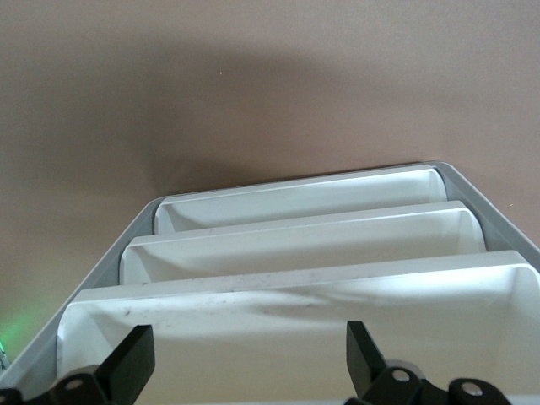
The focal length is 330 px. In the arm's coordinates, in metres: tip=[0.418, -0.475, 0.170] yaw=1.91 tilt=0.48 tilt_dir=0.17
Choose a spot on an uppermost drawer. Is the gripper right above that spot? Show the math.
Uppermost drawer: at (294, 309)
Spot straight below the gripper: (255, 305)
Error right in the image ≈ 0.021 m
Error up in the image ≈ -0.001 m
Image right, in the arm's axes = (cos(yaw), sin(yaw)) = (cos(1.91), sin(1.91)) = (-0.333, 0.943)
Image up, in the arm's axes = (-sin(yaw), cos(yaw)) = (-0.943, -0.333)
Move = error right × image right + error up × image up = 0.021 × (-0.333, 0.943) + (-0.001) × (-0.943, -0.333) = (-0.006, 0.020) m
New position = tip + move = (0.418, -0.475) + (-0.006, 0.020) = (0.412, -0.455) m
Distance to move = √((-0.006)² + 0.020²) = 0.021 m
Lined up (within 0.02 m)? 0.021 ≥ 0.02, so no
